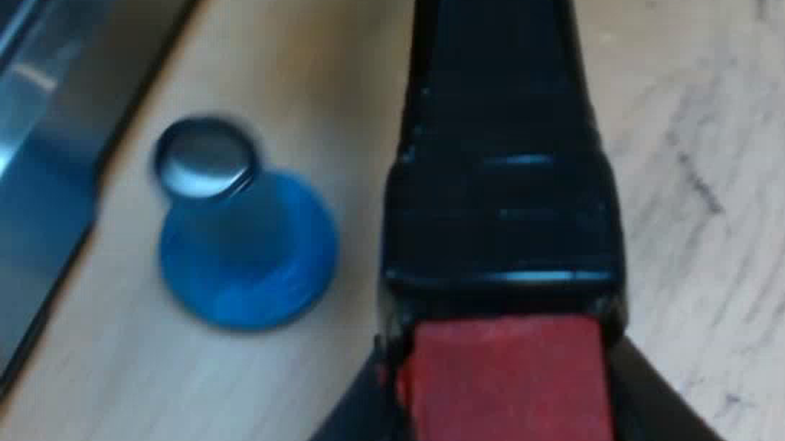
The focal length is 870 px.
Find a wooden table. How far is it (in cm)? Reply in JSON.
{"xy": [749, 128], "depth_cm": 29.4}
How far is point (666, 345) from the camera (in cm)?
26.3
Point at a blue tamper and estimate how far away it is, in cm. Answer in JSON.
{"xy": [244, 221], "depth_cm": 21.2}
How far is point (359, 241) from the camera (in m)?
0.269
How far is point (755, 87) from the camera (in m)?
0.300
